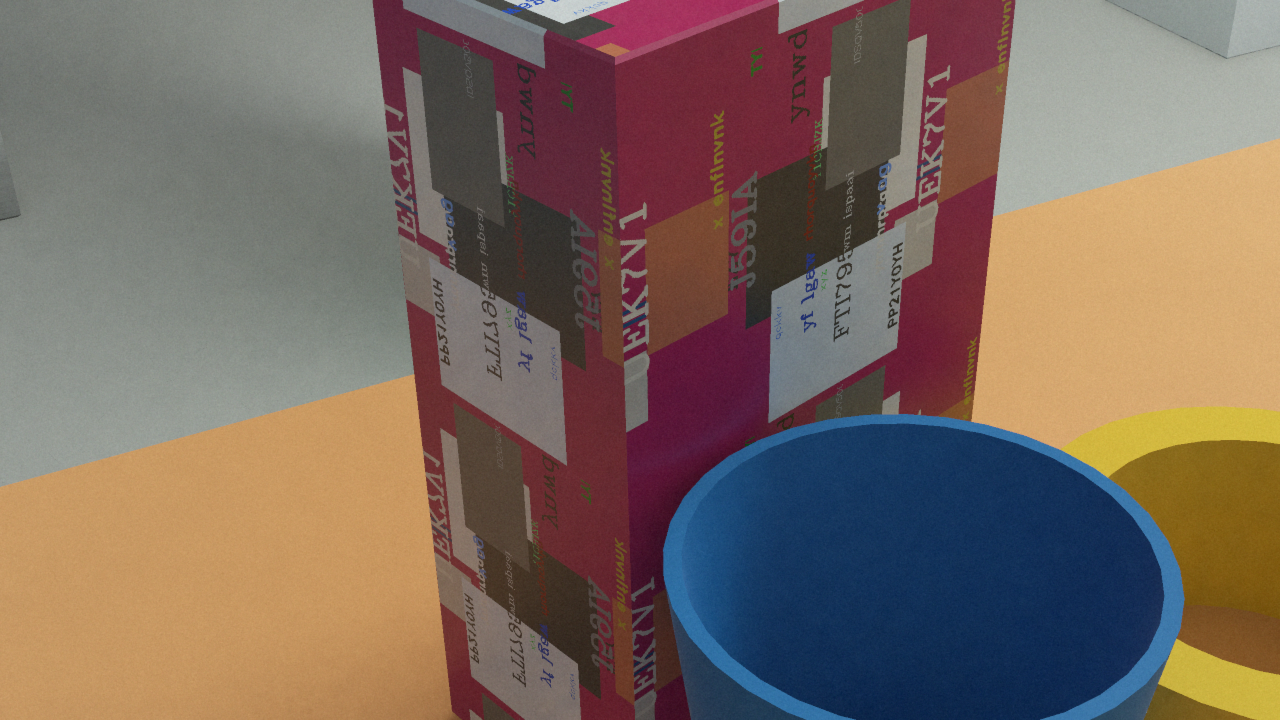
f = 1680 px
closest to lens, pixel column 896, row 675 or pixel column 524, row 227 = Pixel column 524, row 227.
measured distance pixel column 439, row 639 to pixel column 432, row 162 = 14.4 centimetres.
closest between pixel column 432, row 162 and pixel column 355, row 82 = Pixel column 432, row 162.
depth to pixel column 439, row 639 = 39.3 centimetres.
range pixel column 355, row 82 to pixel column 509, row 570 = 212.9 centimetres.
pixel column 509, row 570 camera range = 32.5 centimetres.
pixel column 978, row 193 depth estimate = 32.3 centimetres.
